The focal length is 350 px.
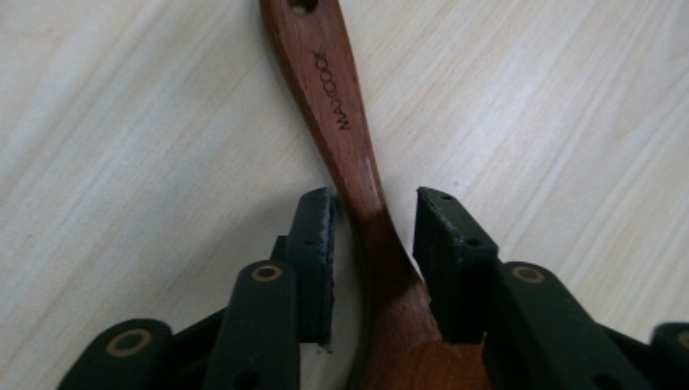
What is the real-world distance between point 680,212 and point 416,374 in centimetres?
12.6

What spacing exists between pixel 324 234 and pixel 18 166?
9.8cm

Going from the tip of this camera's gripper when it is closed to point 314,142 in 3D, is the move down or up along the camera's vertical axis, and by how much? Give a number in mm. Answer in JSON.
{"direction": "up", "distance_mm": 25}

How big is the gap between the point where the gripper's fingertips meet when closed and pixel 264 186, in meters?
0.037

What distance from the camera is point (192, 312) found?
112 millimetres

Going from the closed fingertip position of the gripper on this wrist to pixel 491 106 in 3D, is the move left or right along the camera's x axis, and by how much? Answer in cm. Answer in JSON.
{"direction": "right", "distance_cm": 4.2}

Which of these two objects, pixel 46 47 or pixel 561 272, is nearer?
pixel 46 47

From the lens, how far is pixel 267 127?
0.114 m

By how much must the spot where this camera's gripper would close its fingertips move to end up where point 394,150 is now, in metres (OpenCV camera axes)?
(0.007, -0.023, 0.006)

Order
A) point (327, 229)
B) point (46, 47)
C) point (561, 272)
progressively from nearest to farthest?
point (327, 229)
point (46, 47)
point (561, 272)

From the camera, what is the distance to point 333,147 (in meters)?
0.093

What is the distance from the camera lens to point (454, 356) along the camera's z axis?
93mm

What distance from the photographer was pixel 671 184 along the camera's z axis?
0.443ft

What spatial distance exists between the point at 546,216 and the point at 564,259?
17mm

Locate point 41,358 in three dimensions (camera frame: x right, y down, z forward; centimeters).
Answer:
(-9.2, 4.9, 10.6)

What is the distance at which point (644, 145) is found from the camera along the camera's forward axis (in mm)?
133

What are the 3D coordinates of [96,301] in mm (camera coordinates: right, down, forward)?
(-77, 33, 108)

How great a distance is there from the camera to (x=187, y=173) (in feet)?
0.364

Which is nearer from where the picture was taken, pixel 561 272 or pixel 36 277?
pixel 36 277

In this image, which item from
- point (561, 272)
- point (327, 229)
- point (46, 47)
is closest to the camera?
point (327, 229)

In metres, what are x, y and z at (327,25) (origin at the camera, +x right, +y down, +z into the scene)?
(-0.005, -0.044, 0.092)

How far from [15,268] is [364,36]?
13.0cm

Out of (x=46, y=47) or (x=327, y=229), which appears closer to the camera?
(x=327, y=229)

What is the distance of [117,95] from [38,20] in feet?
0.100

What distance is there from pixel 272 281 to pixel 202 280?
57 mm

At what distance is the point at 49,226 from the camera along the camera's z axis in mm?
106

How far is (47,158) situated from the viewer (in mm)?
105
